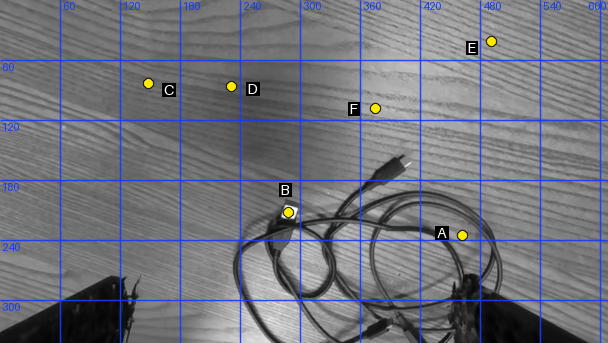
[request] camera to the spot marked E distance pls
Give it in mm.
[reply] 256 mm.
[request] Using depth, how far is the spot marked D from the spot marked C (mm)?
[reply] 68 mm.
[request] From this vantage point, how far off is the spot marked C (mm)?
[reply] 271 mm.
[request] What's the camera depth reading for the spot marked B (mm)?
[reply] 293 mm.
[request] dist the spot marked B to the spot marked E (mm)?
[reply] 206 mm.
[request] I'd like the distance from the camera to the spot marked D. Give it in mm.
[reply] 270 mm.
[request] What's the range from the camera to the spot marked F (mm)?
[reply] 272 mm.
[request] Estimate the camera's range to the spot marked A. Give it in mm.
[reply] 298 mm.
